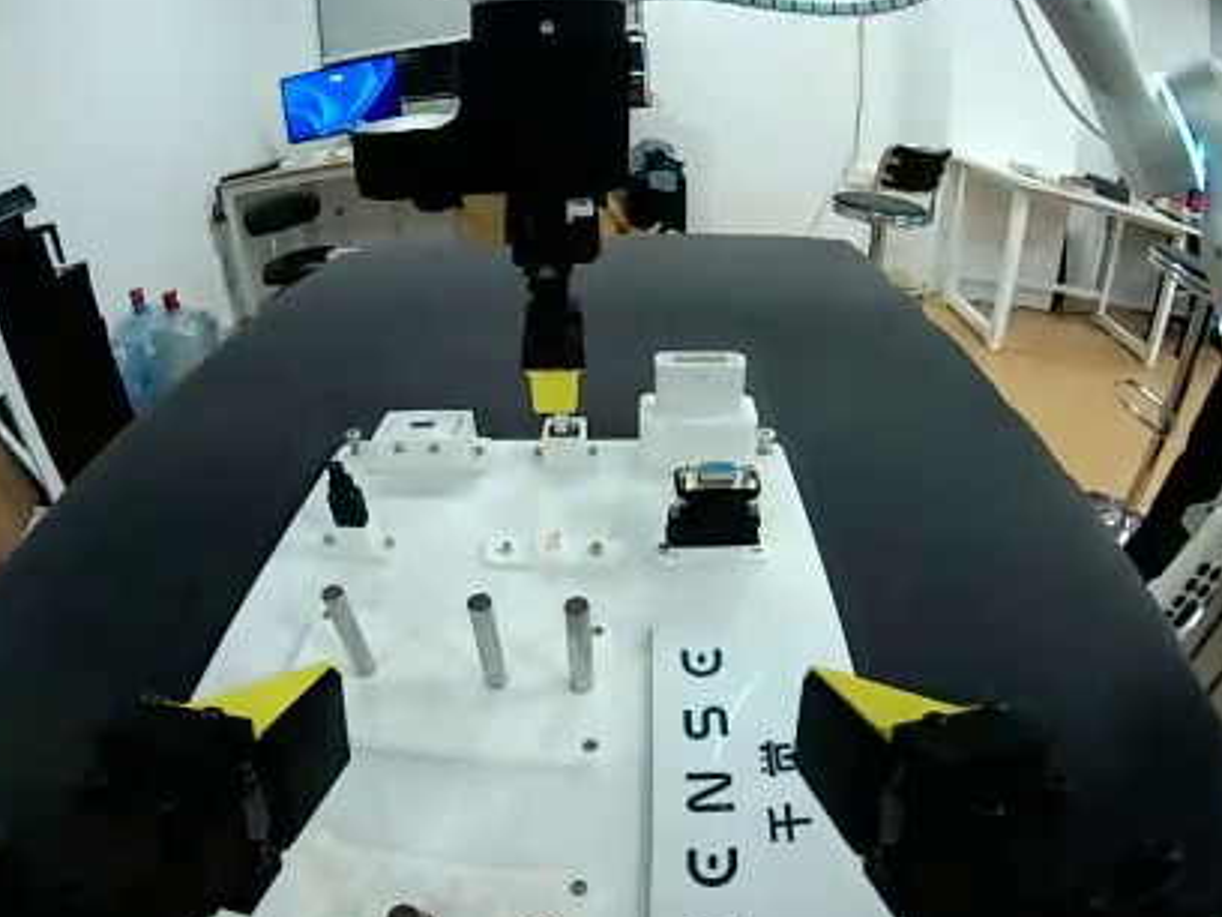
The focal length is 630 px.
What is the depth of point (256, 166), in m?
2.491
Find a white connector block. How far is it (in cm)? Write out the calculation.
Location: (696, 415)
Opposite edges: (642, 413), (756, 413)
Size in the image = 756 - 642 = 114 px
Physical size: about 5.9 cm
Depth = focal length * physical size / size in the image = 630 * 5.9 / 114 = 32.6 cm
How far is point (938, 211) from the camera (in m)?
2.483
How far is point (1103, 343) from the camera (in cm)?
239.5
